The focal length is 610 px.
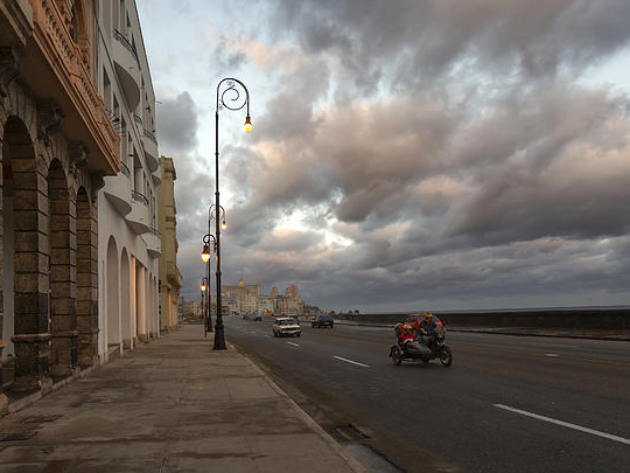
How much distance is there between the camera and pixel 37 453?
6.67 m

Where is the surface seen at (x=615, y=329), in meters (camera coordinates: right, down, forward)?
(13.75, 4.28, 29.44)

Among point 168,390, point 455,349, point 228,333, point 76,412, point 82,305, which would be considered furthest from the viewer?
point 228,333

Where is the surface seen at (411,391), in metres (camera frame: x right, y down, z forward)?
(1.82, 2.97, 11.97)

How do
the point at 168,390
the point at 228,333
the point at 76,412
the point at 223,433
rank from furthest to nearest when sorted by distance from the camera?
the point at 228,333 > the point at 168,390 > the point at 76,412 > the point at 223,433

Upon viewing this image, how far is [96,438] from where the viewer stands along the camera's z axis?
7.48m

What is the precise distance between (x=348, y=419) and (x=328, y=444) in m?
2.49

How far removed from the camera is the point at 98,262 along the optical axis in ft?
56.3

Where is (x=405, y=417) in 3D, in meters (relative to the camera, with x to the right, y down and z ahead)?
(1.34, 2.73, 9.42)

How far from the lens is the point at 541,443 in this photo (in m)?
7.45

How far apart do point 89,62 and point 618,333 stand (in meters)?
24.8

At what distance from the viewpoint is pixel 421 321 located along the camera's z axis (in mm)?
17049

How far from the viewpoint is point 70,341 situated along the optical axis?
45.8 ft

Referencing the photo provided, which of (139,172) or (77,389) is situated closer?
(77,389)

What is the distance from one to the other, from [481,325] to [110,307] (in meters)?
28.6

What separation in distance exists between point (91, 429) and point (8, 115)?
5.28m

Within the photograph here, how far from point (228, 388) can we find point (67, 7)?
9055 mm

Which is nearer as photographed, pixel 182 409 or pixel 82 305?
pixel 182 409

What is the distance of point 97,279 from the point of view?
16.7 metres

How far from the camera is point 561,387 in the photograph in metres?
11.9

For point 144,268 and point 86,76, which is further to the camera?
point 144,268

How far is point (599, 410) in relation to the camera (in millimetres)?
9418

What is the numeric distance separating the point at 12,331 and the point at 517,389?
1500 cm
